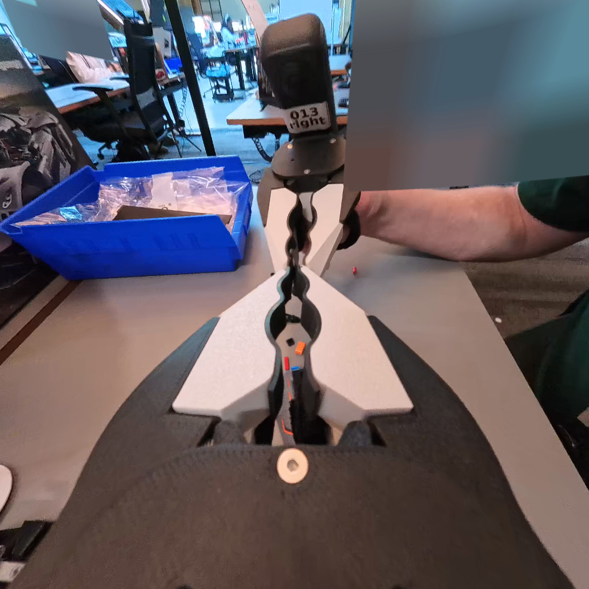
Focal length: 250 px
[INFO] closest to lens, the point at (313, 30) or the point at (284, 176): point at (313, 30)
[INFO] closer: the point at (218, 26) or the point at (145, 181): point at (145, 181)
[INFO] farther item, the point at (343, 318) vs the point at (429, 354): point at (429, 354)
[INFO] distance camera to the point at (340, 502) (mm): 44
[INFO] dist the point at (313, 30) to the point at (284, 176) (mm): 91
